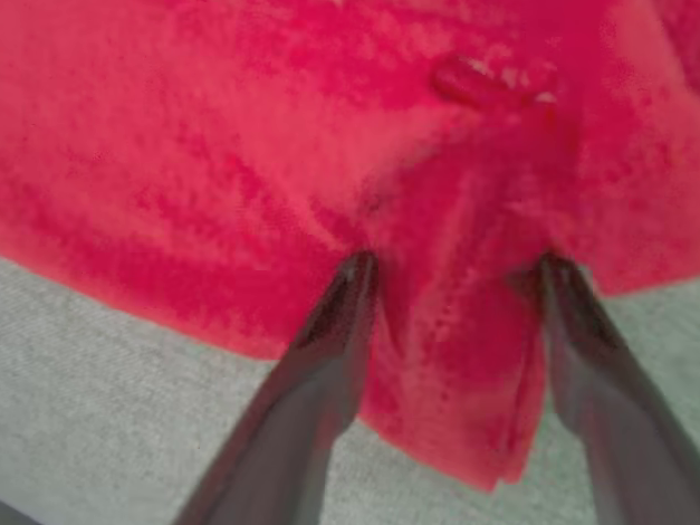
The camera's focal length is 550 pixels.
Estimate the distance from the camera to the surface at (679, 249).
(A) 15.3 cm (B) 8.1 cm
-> (B) 8.1 cm
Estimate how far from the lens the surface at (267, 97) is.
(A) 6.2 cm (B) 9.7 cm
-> (B) 9.7 cm
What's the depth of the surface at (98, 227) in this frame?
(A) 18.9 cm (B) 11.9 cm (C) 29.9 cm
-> (B) 11.9 cm
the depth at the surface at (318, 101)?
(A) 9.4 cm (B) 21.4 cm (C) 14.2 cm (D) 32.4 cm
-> (A) 9.4 cm
